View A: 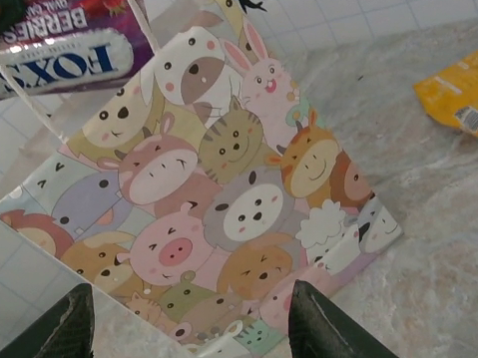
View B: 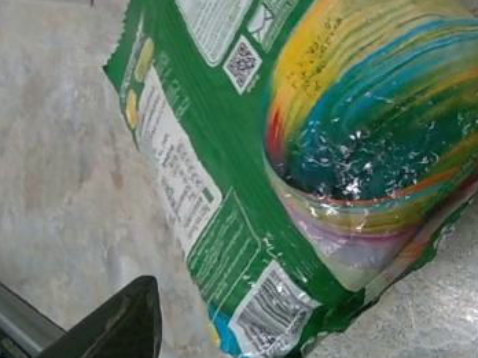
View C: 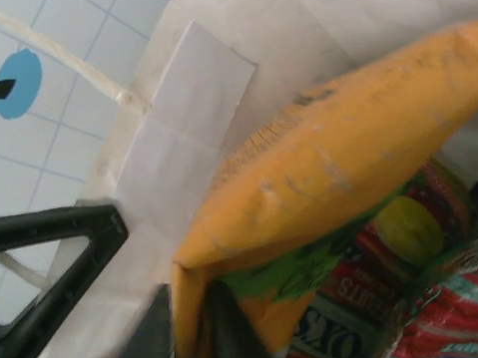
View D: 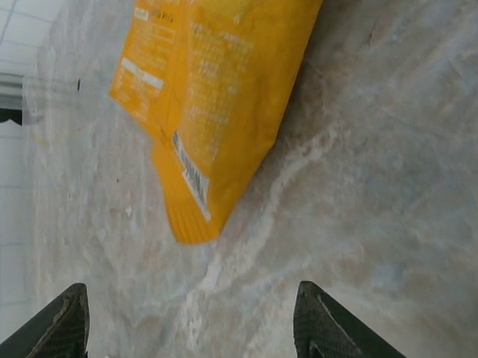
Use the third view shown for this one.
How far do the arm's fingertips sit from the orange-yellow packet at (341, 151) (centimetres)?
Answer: 5.0 centimetres
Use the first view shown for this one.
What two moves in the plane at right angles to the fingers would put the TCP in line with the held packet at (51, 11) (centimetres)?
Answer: Left: 8.6 centimetres, then up: 5.1 centimetres
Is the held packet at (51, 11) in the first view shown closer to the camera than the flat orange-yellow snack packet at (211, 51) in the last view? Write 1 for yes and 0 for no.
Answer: 0
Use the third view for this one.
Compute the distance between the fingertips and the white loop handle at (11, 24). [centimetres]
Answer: 43.4 centimetres
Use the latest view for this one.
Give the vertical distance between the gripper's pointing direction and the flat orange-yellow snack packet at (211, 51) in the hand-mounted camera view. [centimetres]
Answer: Up: 5.0 centimetres
